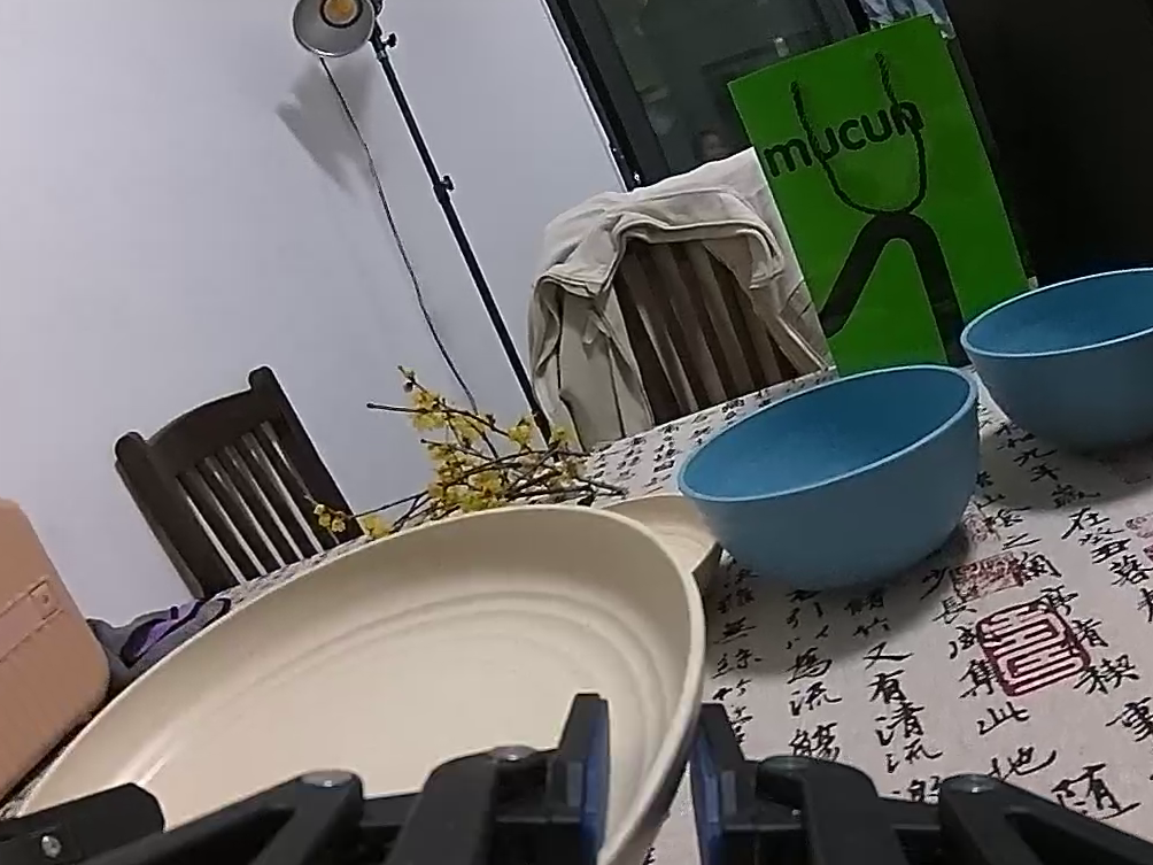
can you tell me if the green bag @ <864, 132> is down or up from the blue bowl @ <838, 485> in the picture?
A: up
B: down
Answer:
A
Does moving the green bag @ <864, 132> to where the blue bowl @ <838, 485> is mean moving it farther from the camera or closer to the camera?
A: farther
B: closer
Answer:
B
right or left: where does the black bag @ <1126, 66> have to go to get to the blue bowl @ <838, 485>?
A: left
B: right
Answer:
A
